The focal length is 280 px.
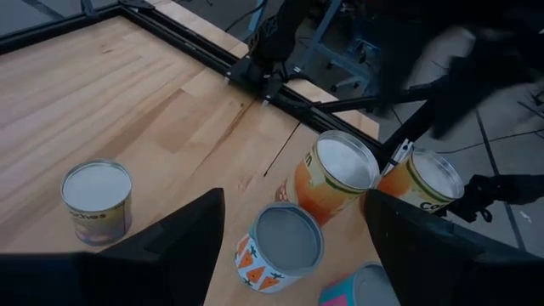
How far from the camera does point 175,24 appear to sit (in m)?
0.71

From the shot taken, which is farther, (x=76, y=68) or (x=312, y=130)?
(x=312, y=130)

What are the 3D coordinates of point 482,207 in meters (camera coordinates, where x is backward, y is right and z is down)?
(-0.629, 0.482, 0.121)

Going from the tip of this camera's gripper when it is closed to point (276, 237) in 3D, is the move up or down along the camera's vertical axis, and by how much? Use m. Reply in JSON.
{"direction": "down", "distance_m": 0.052}

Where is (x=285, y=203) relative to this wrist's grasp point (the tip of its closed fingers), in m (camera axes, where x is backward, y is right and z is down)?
(-0.146, 0.000, 0.025)

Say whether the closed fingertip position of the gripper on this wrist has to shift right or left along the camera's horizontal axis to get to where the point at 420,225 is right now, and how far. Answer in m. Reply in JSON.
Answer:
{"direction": "right", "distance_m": 0.029}

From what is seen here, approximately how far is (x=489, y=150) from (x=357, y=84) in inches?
60.60

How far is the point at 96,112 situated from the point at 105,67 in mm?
129

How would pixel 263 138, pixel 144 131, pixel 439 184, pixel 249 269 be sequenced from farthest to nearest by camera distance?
pixel 263 138 > pixel 144 131 > pixel 439 184 > pixel 249 269

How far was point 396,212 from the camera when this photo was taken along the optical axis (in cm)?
8.4

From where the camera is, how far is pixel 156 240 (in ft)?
0.21

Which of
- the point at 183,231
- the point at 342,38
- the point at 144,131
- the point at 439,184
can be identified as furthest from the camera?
the point at 342,38

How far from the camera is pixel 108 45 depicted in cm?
59.3

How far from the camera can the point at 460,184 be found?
0.30 m

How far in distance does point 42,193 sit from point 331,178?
0.39 m

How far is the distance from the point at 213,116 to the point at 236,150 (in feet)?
0.31

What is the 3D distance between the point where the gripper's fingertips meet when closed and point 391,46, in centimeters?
12.9

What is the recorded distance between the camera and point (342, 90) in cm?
269.7

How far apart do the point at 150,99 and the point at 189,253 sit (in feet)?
1.78

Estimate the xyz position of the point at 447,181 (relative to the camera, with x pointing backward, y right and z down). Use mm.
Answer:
(-302, 192, 29)

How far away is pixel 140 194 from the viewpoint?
0.42 m

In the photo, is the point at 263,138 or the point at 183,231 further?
the point at 263,138

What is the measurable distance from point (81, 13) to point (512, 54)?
76.1cm

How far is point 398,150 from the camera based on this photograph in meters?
0.62

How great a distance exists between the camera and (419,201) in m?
0.30

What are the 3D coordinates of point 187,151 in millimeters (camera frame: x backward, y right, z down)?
(-502, -158, -7)

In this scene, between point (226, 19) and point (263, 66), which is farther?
point (226, 19)
